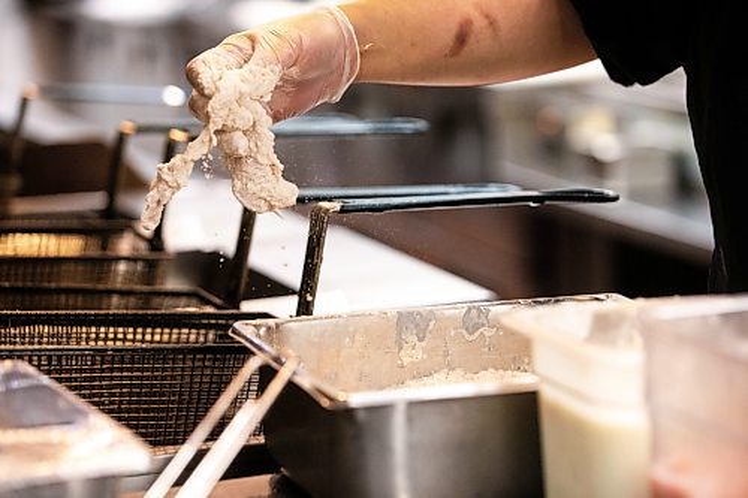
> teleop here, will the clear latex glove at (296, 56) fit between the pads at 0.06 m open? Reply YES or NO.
NO
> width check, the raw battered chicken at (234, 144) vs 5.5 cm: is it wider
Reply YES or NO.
YES
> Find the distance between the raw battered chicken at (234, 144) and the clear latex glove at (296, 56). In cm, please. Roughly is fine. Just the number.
12
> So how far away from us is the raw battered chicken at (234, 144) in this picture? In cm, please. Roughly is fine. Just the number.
162
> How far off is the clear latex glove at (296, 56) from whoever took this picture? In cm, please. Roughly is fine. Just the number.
170
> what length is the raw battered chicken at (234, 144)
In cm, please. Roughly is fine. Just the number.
17
